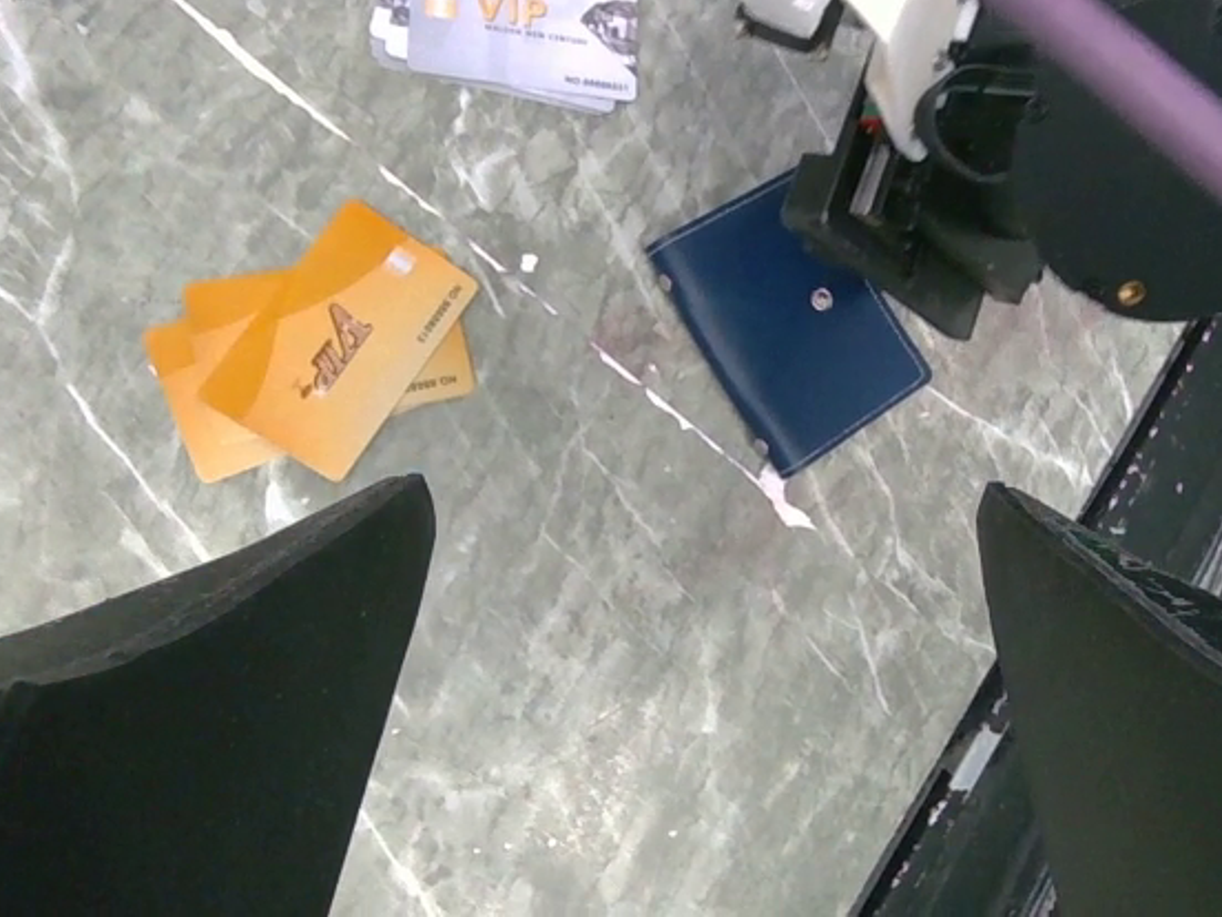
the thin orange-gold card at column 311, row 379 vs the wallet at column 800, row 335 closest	the thin orange-gold card
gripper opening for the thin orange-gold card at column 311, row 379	0.05 meters
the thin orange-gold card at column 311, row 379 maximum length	0.08 meters
